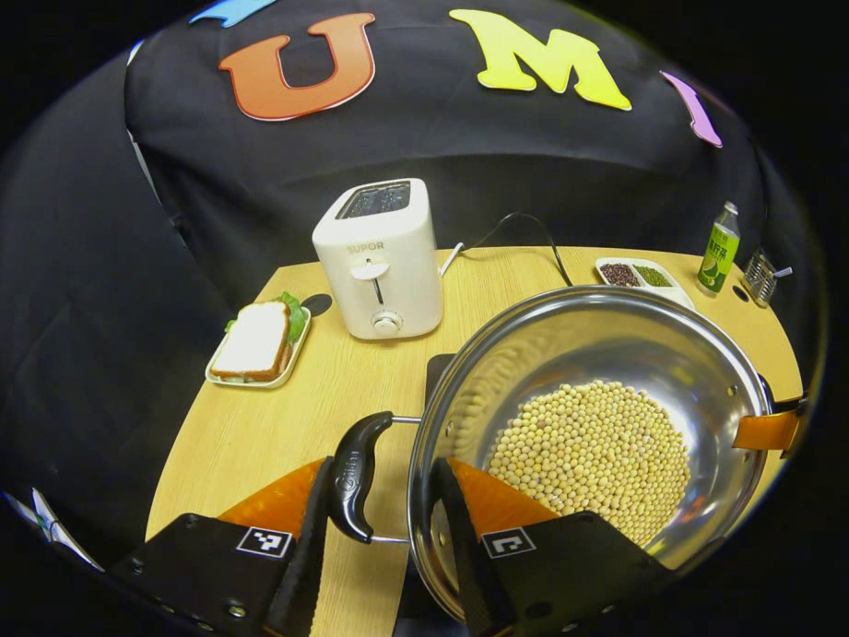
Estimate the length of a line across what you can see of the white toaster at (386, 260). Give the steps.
Actual size: about 11.4 cm
Endpoints: (323, 272), (436, 252)
Size in pixels = sqrt((436 - 323)^2 + (272 - 252)^2) = 115 px
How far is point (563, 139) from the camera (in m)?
0.354
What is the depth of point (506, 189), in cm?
45.3
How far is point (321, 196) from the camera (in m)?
0.479
